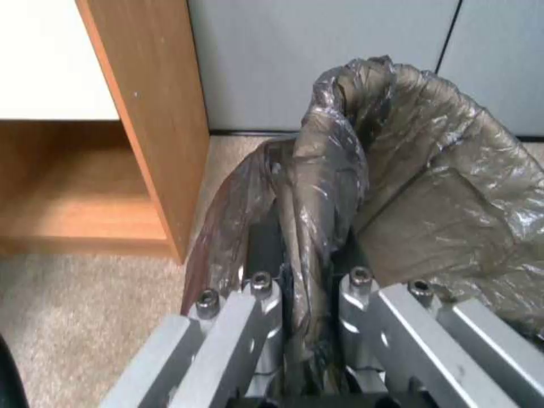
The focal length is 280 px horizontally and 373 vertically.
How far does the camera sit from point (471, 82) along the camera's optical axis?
0.611 m

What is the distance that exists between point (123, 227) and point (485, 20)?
770 millimetres

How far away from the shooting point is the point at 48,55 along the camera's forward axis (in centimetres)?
30.1

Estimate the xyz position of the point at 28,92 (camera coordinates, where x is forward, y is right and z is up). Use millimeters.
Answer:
(324, -284, 102)

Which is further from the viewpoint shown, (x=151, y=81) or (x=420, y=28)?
(x=420, y=28)

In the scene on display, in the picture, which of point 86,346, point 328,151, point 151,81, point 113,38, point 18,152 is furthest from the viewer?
point 18,152

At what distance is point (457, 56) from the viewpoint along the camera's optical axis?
1.905ft

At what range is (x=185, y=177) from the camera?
0.578 m

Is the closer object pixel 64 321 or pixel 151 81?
pixel 151 81

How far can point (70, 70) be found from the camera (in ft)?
1.035

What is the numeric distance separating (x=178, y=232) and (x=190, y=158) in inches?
4.89

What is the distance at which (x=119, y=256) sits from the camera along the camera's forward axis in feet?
1.945

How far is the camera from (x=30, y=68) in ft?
1.004

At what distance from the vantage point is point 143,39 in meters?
0.390

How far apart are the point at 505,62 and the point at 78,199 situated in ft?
3.035

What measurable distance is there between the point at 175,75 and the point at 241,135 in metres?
0.273

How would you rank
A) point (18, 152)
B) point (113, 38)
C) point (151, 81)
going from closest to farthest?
point (113, 38)
point (151, 81)
point (18, 152)

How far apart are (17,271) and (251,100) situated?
57.7cm

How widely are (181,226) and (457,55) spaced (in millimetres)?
631

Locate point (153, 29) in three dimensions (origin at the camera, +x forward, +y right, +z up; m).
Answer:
(0.419, -0.177, 0.202)

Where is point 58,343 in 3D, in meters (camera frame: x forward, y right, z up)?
(0.505, -0.389, -0.185)

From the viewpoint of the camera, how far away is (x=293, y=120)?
721mm

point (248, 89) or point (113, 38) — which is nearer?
point (113, 38)
